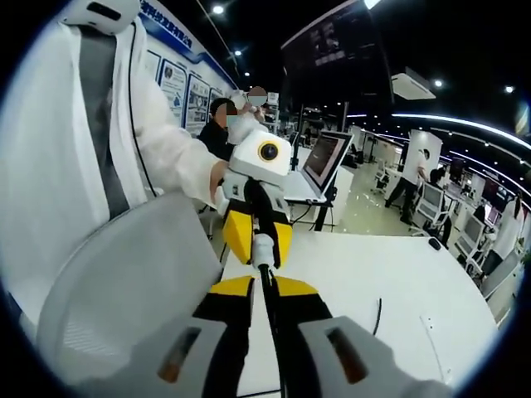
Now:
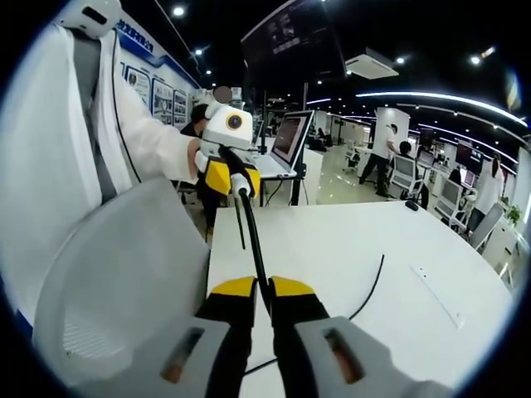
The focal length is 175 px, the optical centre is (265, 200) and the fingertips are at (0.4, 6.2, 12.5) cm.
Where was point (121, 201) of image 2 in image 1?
[133, 217]
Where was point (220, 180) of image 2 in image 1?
[238, 242]
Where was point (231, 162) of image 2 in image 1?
[257, 208]
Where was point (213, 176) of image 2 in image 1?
[231, 233]
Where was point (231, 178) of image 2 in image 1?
[253, 241]
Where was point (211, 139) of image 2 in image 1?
[239, 170]
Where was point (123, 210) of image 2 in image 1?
[134, 227]
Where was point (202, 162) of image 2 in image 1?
[222, 204]
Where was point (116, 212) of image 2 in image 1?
[128, 228]
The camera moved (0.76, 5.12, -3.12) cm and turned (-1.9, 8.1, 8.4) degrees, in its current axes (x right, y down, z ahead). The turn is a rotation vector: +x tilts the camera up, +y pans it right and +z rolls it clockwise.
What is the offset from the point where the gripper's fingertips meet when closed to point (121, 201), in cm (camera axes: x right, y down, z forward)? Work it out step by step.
In image 1: (133, 217)
Lens distortion: too large to triangulate
Depth by eye ~ 21.7 cm
Right of the camera ~ -23.8 cm
Down from the camera ~ 0.2 cm
From the fingertips = (right, down, depth) - fingertips = (-23.8, 0.2, 21.7) - (0.4, 6.2, 12.5) = (-24.2, -6.0, 9.2) cm
Between the fingers? no
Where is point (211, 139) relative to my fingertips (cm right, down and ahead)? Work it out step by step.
In image 1: (239, 170)
Lens distortion: too large to triangulate
Depth by eye ~ 24.8 cm
Right of the camera ~ -8.2 cm
Down from the camera ~ -9.2 cm
From the fingertips = (right, down, depth) - fingertips = (-8.2, -9.2, 24.8) - (0.4, 6.2, 12.5) = (-8.6, -15.4, 12.3) cm
Between the fingers? no
